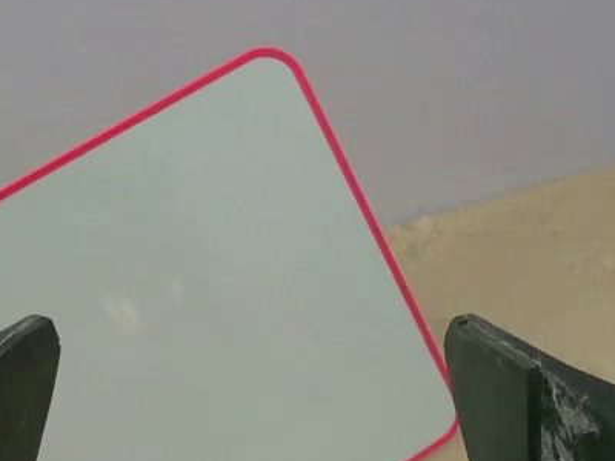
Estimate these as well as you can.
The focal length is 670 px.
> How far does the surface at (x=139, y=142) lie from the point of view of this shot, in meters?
approx. 0.363 meters
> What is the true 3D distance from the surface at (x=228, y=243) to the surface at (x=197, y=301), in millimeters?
approx. 38 millimeters
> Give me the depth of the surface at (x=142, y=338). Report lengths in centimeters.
approx. 37.1 centimeters
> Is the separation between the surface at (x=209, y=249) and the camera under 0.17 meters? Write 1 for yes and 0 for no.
0
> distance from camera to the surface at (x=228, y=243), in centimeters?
approx. 38.7 centimeters
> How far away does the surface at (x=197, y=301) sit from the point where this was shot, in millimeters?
approx. 382 millimeters
